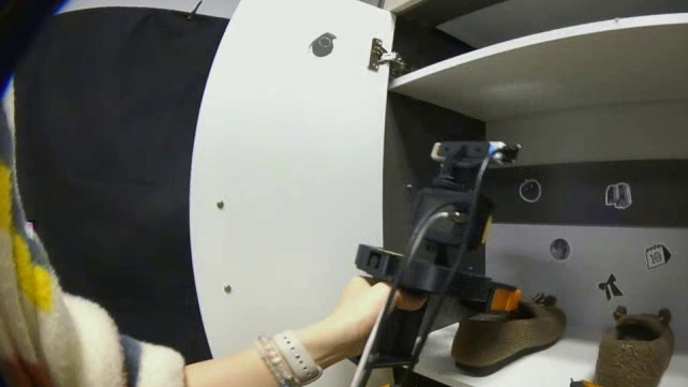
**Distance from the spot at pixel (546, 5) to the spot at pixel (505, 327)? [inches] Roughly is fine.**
I get 23 inches.

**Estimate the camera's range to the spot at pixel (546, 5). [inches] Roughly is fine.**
Estimated at 17 inches.

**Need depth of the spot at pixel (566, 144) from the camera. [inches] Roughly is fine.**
Maybe 19 inches.

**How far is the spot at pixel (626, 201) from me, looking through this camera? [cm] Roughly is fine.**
Around 39 centimetres.

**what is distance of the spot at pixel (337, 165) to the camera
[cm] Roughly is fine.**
Roughly 45 centimetres from the viewpoint.

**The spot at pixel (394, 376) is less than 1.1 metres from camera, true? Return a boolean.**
true

